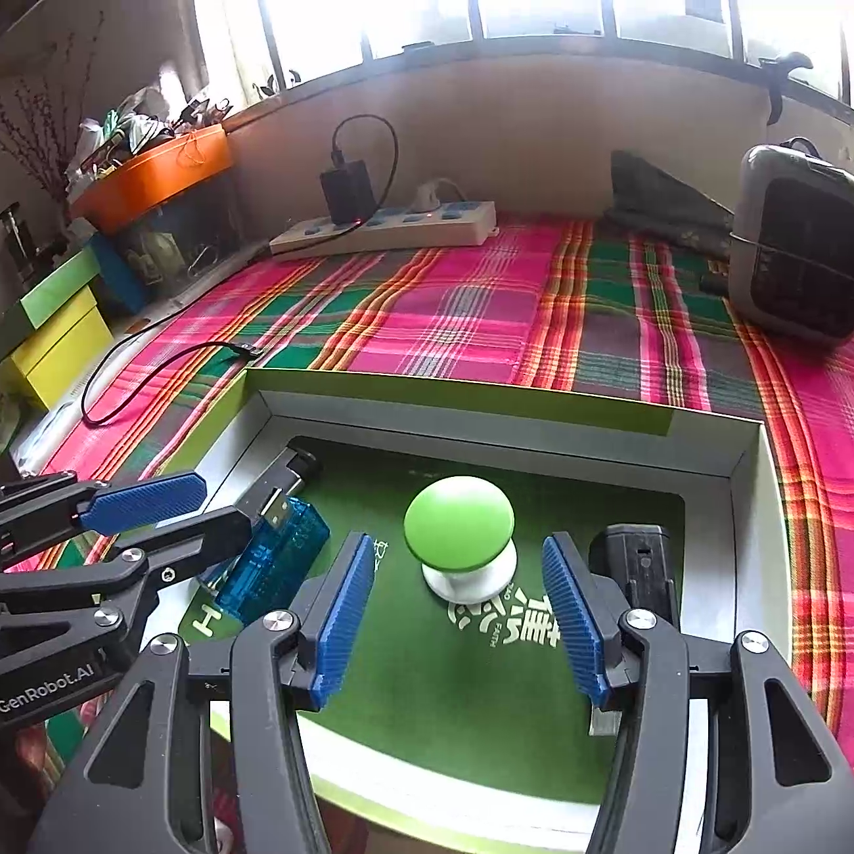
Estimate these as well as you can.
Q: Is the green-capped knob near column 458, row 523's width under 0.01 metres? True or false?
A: false
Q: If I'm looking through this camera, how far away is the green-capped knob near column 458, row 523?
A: ~12.0 centimetres
